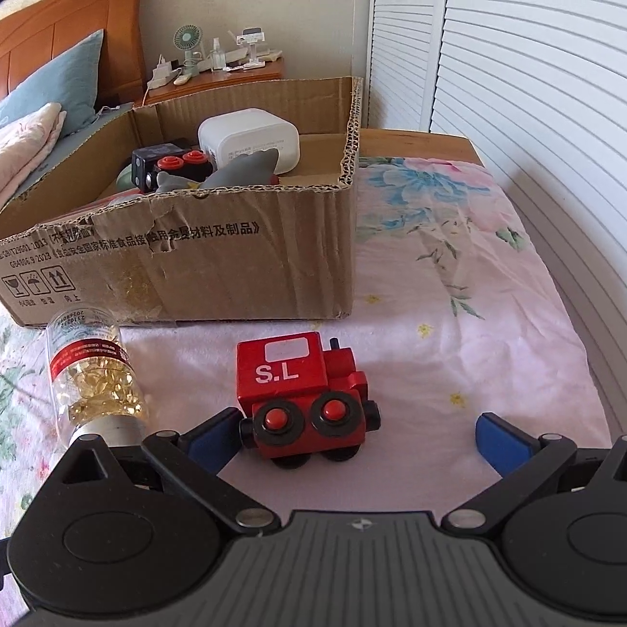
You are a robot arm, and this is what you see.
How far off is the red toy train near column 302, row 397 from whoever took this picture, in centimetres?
13.3

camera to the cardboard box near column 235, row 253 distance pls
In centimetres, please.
14.2

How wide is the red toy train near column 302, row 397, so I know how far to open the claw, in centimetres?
5.0

